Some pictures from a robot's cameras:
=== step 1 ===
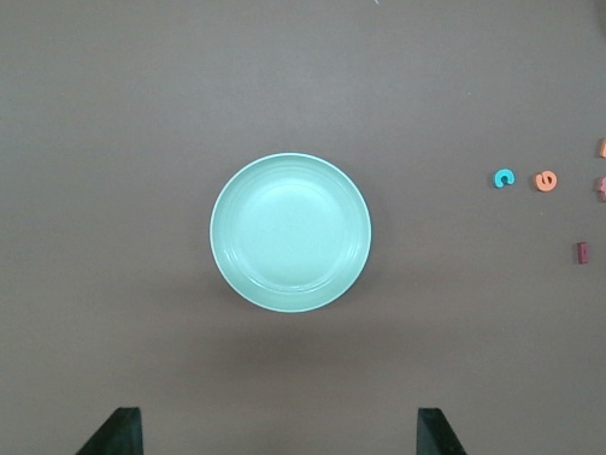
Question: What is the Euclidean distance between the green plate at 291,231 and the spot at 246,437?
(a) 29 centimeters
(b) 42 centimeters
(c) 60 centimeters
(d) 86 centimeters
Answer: a

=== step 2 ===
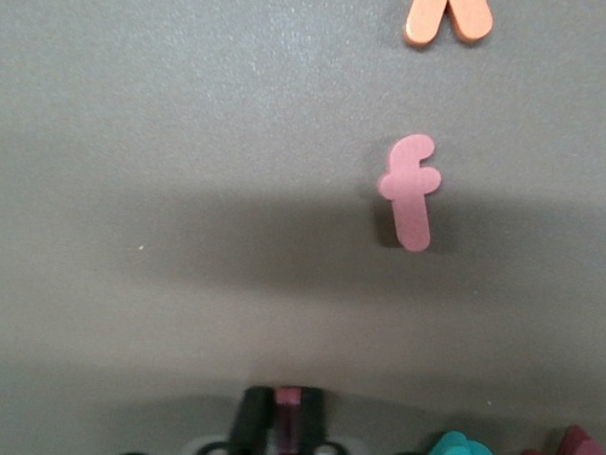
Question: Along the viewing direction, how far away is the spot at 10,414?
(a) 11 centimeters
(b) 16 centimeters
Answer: b

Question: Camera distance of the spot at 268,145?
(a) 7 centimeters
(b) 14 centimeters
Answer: b

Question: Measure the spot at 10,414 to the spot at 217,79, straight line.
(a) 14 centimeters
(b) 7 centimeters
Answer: a

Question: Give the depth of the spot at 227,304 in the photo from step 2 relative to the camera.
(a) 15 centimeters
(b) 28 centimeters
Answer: a

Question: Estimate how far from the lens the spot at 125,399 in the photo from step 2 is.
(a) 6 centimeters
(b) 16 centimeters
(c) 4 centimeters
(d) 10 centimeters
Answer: b

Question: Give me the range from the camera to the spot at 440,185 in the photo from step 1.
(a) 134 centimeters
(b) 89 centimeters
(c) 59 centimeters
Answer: c

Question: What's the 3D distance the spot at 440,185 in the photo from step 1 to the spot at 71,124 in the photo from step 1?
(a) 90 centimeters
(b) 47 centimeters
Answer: b

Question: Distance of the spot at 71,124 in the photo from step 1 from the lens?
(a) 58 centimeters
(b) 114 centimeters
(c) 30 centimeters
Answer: a

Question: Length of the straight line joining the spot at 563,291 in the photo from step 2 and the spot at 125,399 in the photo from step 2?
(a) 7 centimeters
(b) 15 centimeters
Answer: b

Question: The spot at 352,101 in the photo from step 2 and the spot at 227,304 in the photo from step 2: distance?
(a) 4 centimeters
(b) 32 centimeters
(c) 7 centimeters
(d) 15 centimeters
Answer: c

